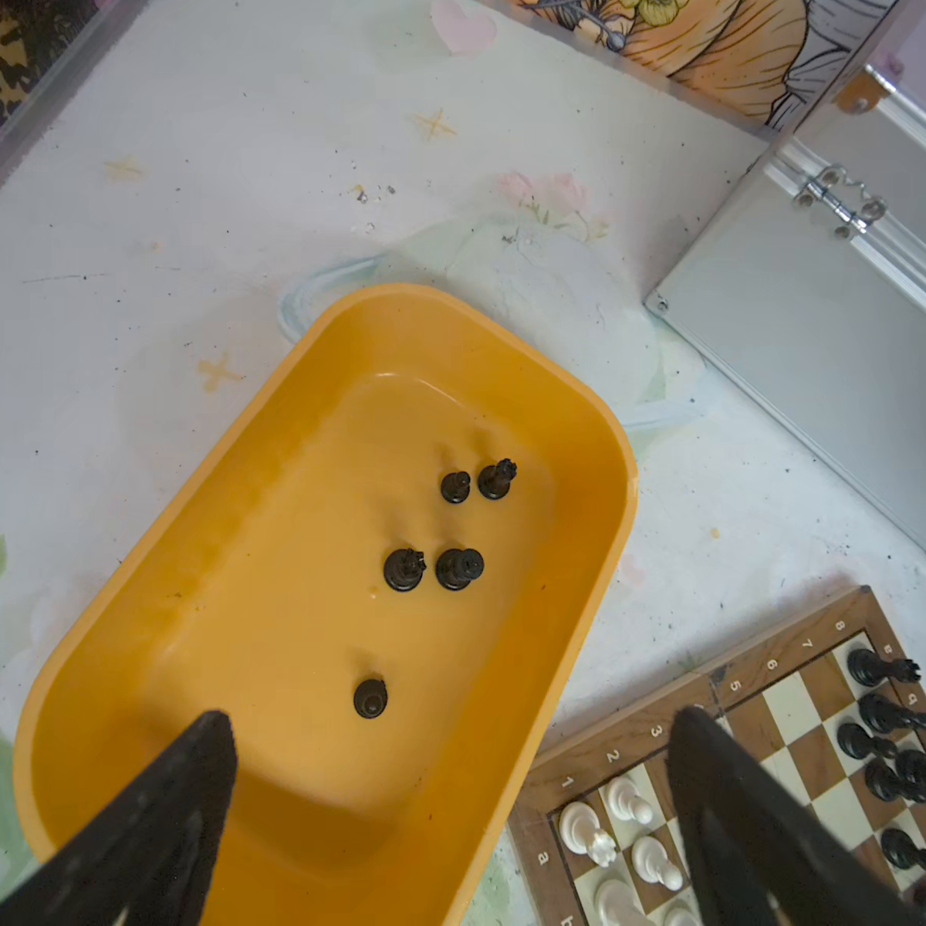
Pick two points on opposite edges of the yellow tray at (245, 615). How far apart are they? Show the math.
Actual size ≈ 16.6 cm
Opposite edges: (146, 533), (552, 711)
Size in the image = √((552 − 146)² + (711 − 533)²) = 443 px
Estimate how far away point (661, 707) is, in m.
0.259
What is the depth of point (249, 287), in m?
0.299
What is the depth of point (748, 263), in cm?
27.8
